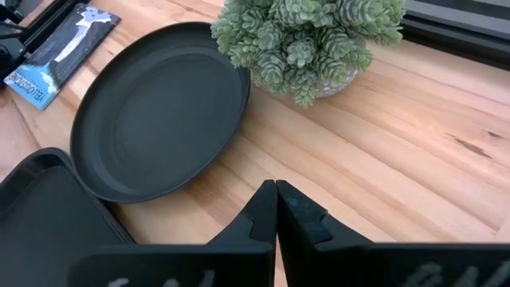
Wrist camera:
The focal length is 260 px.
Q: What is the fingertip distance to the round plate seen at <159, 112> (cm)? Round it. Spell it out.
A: twenty-eight centimetres
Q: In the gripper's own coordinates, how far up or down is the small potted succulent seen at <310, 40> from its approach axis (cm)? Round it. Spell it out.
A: six centimetres up
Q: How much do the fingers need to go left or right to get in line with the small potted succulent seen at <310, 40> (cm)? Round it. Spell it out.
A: three centimetres to the right
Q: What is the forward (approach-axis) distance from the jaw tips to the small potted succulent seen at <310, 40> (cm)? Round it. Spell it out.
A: eleven centimetres
